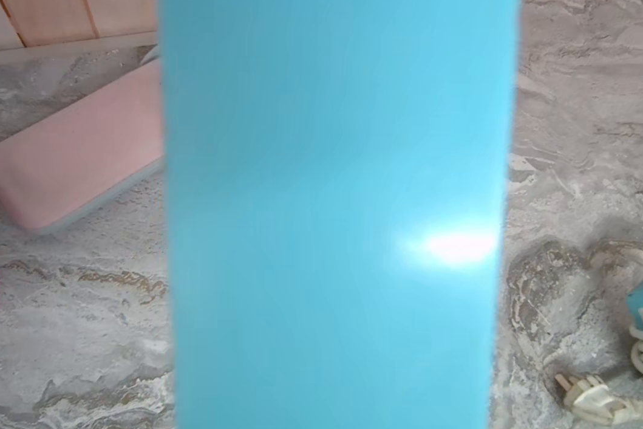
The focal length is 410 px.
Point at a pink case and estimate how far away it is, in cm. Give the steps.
Location: (73, 160)
Edges: (66, 107), (114, 196)
Size in pixels = √((114 − 66)² + (196 − 107)²) = 101 px
True size ≈ 7.5 cm
Depth = focal length × true size ÷ size in pixels = 410 × 7.5 ÷ 101 = 30.4 cm
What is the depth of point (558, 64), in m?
0.513
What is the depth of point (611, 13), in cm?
58.7
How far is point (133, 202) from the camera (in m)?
0.329
